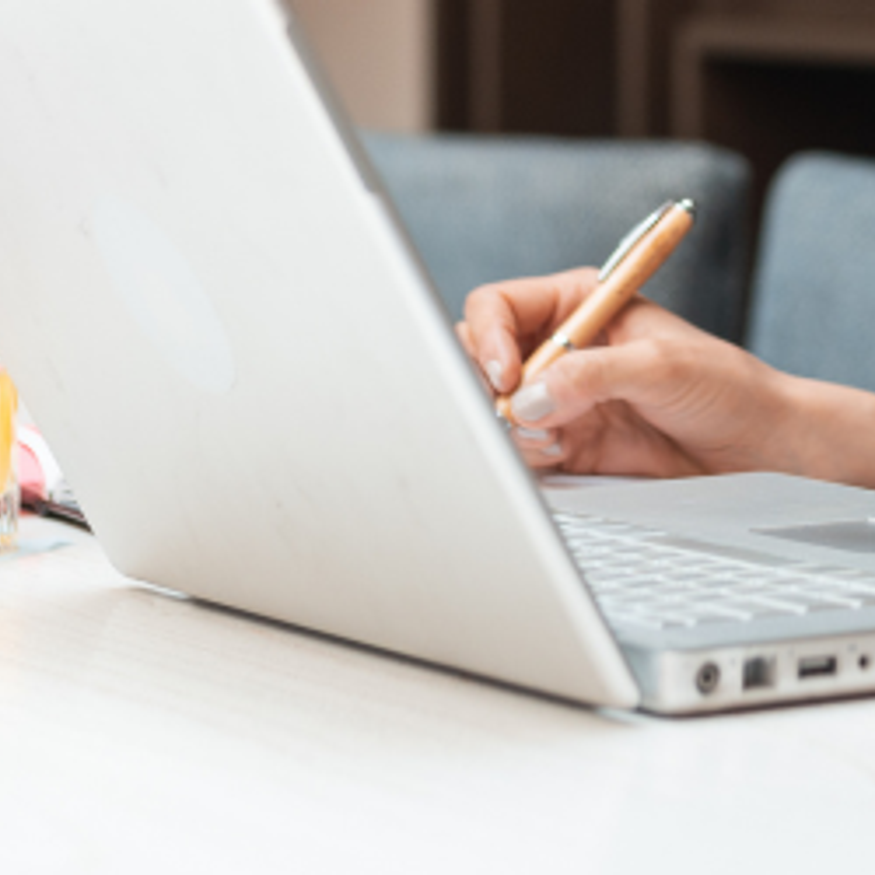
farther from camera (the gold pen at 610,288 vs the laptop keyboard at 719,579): The gold pen
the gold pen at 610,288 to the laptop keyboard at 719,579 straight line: 0.319 m
